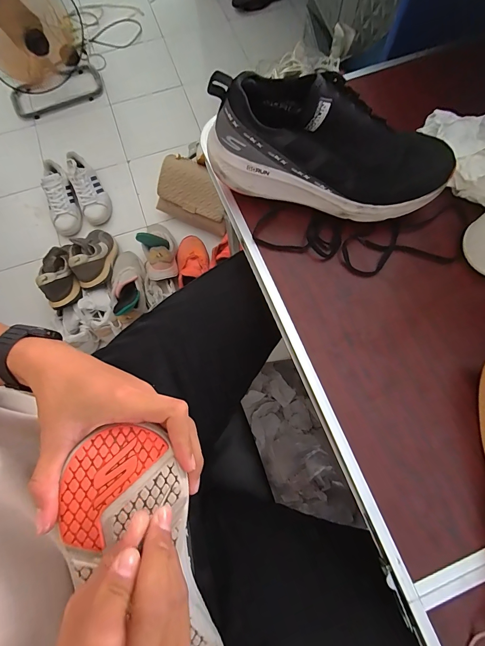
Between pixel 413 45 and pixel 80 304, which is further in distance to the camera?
pixel 80 304

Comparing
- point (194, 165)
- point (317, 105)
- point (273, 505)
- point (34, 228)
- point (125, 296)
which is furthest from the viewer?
point (34, 228)

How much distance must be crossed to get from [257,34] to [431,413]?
182.1 centimetres

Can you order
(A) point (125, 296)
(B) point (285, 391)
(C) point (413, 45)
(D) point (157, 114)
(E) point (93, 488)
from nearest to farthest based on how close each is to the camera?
1. (E) point (93, 488)
2. (C) point (413, 45)
3. (B) point (285, 391)
4. (A) point (125, 296)
5. (D) point (157, 114)

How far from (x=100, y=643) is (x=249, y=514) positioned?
0.315 meters

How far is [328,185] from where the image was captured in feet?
1.194

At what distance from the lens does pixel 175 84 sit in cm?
125.9

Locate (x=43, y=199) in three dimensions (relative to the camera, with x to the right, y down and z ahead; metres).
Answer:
(-0.671, -0.416, 1.089)

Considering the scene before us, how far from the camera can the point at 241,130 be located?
33.1 cm

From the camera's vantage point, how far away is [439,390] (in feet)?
1.140

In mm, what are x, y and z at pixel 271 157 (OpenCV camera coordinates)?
(31, -177, 345)

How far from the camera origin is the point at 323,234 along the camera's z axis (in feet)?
1.301

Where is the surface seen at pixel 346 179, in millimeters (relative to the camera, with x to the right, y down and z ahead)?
(116, -160, 361)

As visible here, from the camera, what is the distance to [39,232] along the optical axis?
1072 millimetres

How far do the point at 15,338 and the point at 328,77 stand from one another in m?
0.389

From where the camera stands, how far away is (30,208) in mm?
1089

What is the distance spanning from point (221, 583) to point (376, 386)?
10.77 inches

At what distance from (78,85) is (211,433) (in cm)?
145.6

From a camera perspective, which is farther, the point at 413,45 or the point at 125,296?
the point at 125,296

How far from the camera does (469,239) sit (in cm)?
38.1

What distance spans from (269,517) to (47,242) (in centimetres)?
107.1

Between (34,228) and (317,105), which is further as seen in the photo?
(34,228)

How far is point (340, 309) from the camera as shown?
0.373m
